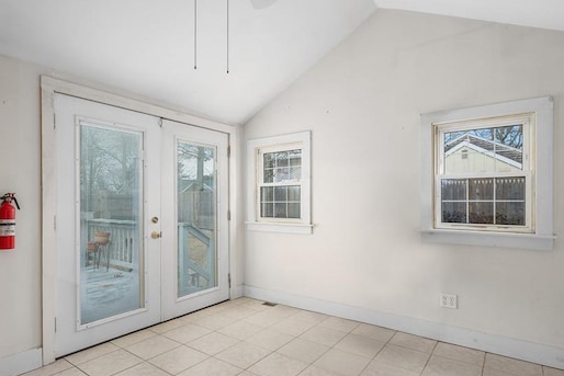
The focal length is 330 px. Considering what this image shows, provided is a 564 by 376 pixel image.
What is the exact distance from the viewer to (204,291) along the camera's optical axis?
4.04 meters

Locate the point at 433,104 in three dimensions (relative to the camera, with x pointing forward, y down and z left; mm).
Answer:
(3209, -794, -1455)

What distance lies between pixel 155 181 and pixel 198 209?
71cm

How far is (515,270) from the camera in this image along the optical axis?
279 cm

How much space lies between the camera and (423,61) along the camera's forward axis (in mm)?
3284

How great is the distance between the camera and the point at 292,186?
4.18 metres

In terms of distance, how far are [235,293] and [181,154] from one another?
6.52 ft

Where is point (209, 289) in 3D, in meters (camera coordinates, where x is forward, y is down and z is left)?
(4.10, 1.28, 0.91)

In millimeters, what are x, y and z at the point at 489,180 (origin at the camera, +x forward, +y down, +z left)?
(2964, -64, -1853)

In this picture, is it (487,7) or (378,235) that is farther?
(378,235)

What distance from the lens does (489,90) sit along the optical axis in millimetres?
2945

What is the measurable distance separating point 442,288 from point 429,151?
1308 millimetres

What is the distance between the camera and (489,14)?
9.30 ft

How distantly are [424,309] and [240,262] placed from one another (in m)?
2.39

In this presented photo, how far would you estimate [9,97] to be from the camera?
251cm

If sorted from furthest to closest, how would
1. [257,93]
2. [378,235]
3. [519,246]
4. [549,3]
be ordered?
[257,93], [378,235], [519,246], [549,3]

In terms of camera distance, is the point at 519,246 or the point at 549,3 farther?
the point at 519,246

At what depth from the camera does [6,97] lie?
8.20ft

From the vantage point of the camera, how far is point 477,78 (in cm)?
301

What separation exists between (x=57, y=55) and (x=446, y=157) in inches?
137

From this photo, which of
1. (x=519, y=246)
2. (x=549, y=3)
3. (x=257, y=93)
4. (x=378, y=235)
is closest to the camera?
(x=549, y=3)

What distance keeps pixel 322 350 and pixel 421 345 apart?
93 cm

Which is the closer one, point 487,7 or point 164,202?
point 487,7
